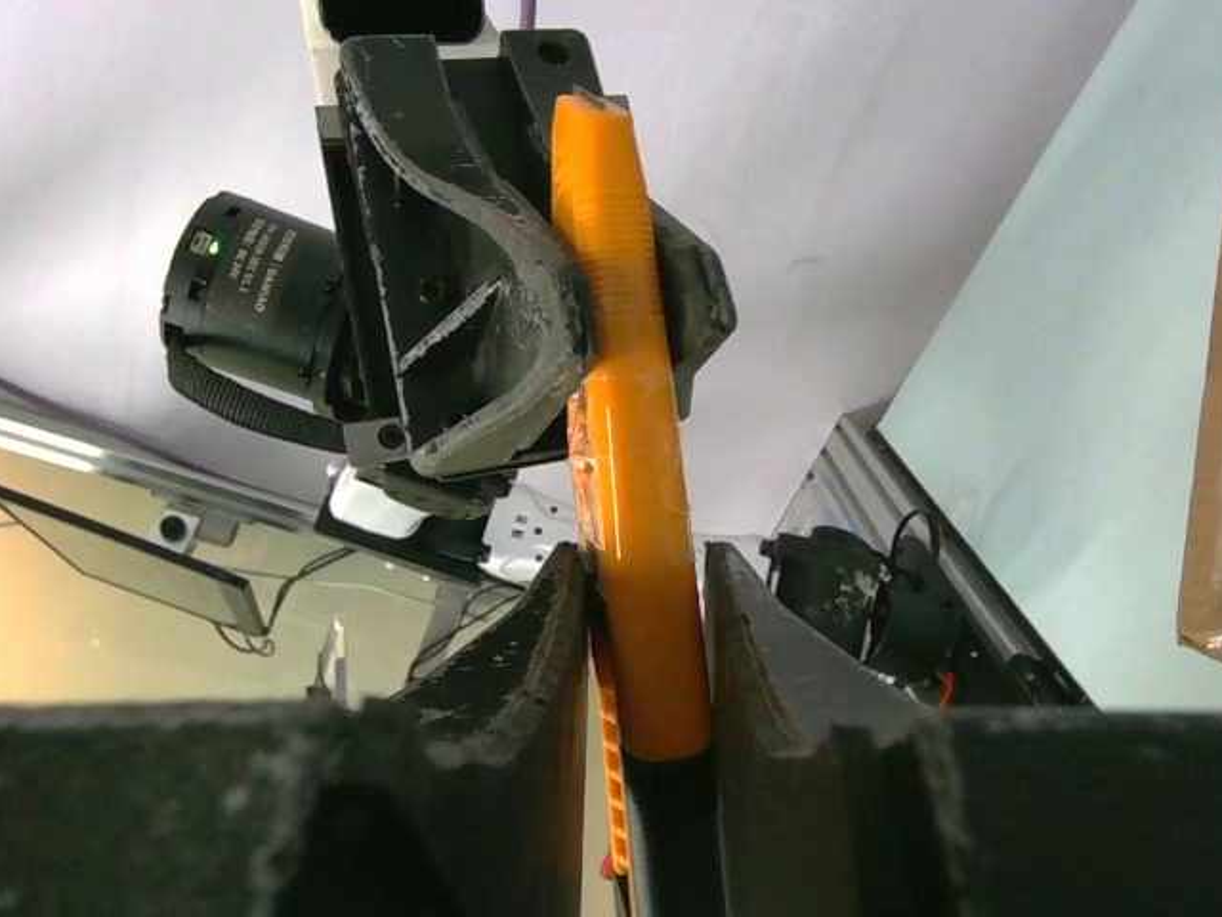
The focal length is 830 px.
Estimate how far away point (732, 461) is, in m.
0.87
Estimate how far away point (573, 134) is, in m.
0.13
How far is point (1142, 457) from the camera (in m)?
0.48
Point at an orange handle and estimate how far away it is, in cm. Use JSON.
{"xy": [623, 411], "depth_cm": 12.0}
